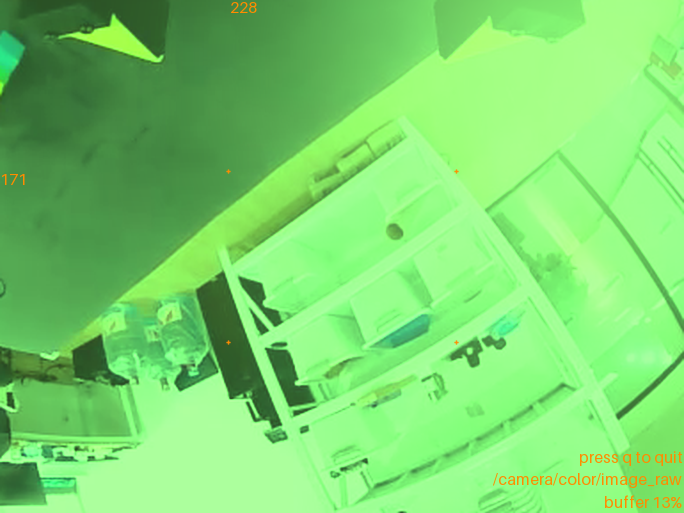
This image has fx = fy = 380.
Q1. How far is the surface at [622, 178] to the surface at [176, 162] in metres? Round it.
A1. ~3.4 meters

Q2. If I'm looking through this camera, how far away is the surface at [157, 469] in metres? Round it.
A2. That's 2.2 meters.

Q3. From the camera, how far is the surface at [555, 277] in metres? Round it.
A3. Around 2.6 meters.

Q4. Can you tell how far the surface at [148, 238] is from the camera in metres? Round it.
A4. It's roughly 0.5 meters from the lens.

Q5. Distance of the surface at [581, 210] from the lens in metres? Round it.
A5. The surface at [581, 210] sits about 2.6 meters away.

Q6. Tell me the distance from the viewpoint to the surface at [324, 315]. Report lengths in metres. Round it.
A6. I'd say 1.6 meters.

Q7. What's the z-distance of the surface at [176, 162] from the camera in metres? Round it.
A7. The depth is 0.4 meters.

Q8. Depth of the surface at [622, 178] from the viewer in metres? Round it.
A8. Maybe 2.5 meters.

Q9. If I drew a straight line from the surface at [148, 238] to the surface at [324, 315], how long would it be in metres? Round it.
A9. I'd say 1.1 meters.

